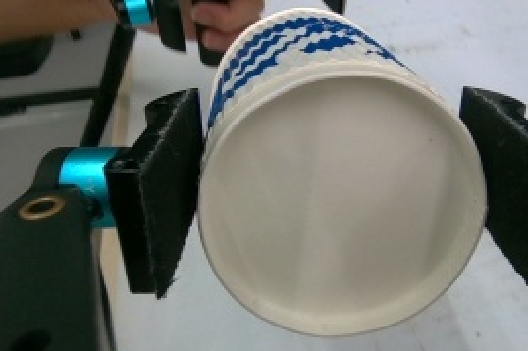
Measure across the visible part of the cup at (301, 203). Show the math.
Physical size ≈ 5.7 cm
Edges: (223, 282), (423, 83)
Size in the image = sqrt((423 - 223)^2 + (282 - 83)^2) = 282 px
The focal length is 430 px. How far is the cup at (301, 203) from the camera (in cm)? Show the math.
Distance from the camera = focal length * physical size / size in the image = 430 * 5.7 / 282 = 8.7 cm
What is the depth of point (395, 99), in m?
0.079
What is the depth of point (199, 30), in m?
0.289
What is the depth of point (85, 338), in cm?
4.6
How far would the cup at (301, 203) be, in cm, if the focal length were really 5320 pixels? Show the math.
Distance from the camera = focal length * physical size / size in the image = 5320 * 5.7 / 282 = 107.5 cm
